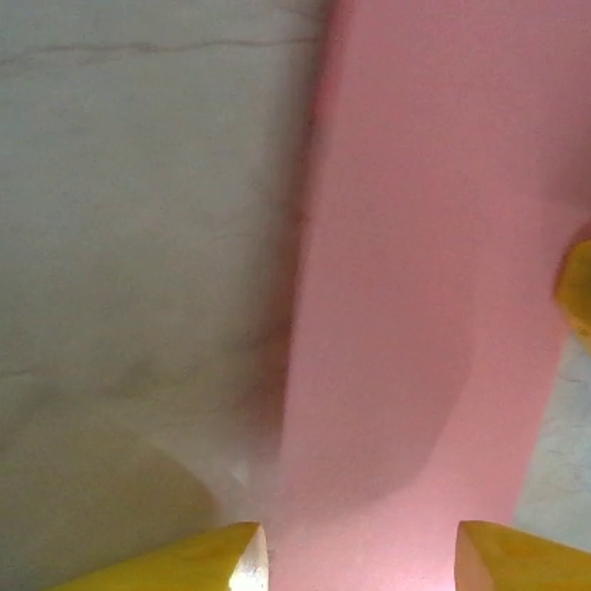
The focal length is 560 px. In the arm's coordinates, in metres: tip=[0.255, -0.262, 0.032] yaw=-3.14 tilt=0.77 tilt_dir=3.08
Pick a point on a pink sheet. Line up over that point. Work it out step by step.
Pink sheet: pixel (484, 123)
Going straight down, the gripper lands at: (307, 508)
Offset right in the image ≈ 0.040 m
Offset up in the image ≈ 0.063 m
Image right, in the arm's axes = (cos(yaw), sin(yaw)) = (cos(-3.14), sin(-3.14)) = (-1.000, -0.002)
Image up, in the arm's axes = (-sin(yaw), cos(yaw)) = (0.002, -1.000)
Move = offset right * image right + offset up * image up = 0.040 * (-1.000, -0.002) + 0.063 * (0.002, -1.000) = (-0.040, -0.063) m
New position = tip + move = (0.255, -0.262) + (-0.040, -0.063) = (0.215, -0.325) m
Length of the move = sqrt((-0.040)^2 + (-0.063)^2) = 0.075 m
Lined up before the move (within 0.02 m)? 0.075 >= 0.02, so no
